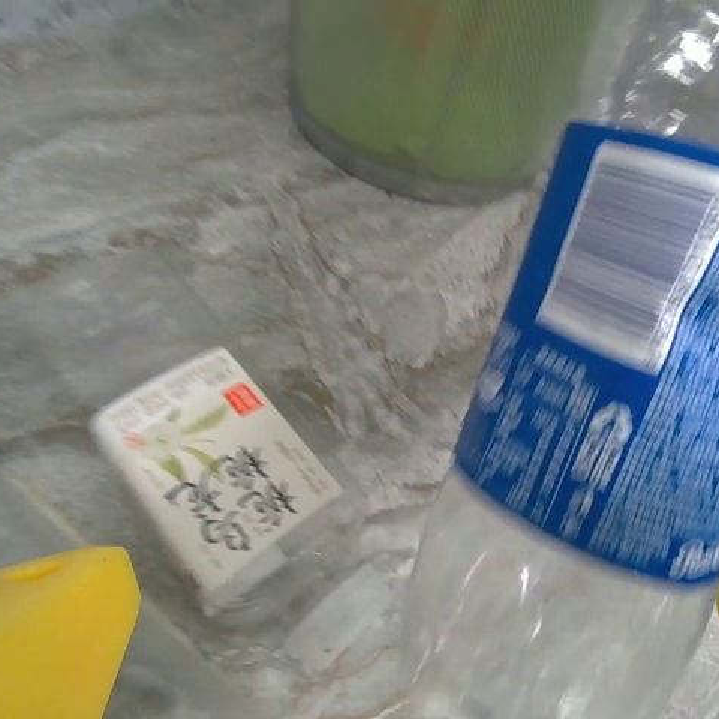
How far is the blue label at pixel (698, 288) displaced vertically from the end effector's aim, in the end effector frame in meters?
I'd say 0.040 metres up.
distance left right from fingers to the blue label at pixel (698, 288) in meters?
I'd say 0.045 metres right.
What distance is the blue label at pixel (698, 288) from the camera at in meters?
About 0.098 metres from the camera.
